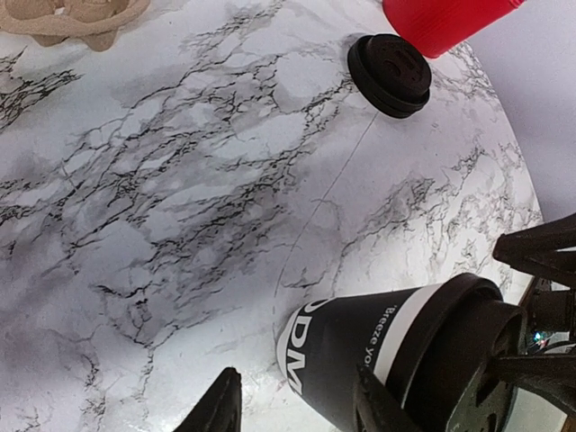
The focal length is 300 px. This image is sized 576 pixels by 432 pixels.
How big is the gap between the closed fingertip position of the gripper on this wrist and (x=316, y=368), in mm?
36

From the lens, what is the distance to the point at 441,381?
7.6 cm

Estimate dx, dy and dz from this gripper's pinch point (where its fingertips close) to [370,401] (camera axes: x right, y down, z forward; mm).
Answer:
(19, -5, -24)

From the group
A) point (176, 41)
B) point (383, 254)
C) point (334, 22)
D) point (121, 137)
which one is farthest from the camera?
point (334, 22)

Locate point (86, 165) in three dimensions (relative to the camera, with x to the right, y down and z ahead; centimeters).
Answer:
(-12.0, -3.3, 14.6)

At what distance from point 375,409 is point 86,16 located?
10.79 inches

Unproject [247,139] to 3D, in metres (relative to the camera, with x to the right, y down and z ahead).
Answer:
(-0.031, -0.054, 0.194)

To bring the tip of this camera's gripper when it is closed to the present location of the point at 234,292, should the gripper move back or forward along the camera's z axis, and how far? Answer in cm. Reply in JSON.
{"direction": "forward", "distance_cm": 8.2}

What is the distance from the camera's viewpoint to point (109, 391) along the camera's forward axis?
131mm

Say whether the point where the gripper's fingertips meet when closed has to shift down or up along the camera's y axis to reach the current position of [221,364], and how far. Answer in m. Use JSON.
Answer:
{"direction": "down", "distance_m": 0.031}

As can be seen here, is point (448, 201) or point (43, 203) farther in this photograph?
point (448, 201)

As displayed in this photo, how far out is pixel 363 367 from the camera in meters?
0.087

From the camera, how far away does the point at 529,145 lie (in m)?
0.435

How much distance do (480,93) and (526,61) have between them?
160mm

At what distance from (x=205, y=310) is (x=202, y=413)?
10.4 centimetres

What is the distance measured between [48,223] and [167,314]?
0.285 feet

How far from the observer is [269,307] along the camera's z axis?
7.18 inches

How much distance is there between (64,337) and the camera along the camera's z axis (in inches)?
4.96

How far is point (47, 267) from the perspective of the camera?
0.128m

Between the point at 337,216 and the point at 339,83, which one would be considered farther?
the point at 339,83

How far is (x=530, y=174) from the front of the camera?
44.8 cm

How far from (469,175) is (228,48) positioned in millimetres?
284

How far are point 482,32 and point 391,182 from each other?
46.0cm

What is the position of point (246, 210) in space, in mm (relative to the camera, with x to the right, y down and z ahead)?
(-29, -7, 186)

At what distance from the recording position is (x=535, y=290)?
0.356 metres

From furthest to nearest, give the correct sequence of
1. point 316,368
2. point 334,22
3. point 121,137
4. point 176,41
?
point 334,22 > point 176,41 > point 121,137 > point 316,368

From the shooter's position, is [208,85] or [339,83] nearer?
[208,85]
